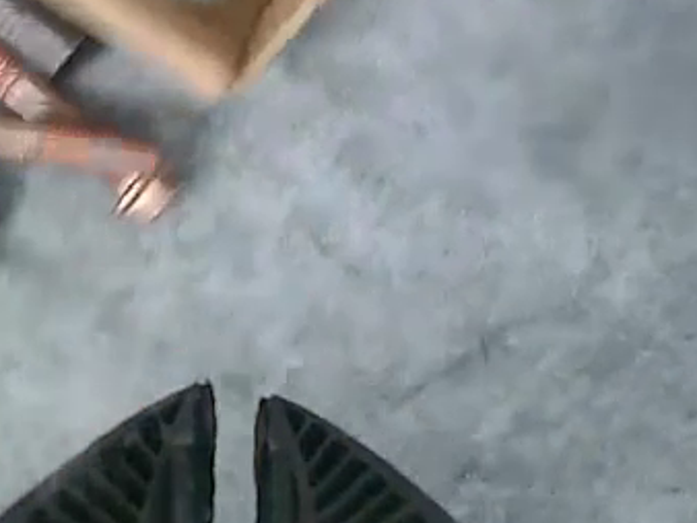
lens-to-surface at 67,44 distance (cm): 20.8
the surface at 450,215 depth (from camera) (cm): 24.3
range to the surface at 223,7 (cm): 21.0
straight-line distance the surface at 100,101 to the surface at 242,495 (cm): 11.4
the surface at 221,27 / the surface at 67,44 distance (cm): 3.5
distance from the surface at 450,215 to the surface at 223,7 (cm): 7.9
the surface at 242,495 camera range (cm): 25.8
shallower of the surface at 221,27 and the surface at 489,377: surface at 221,27
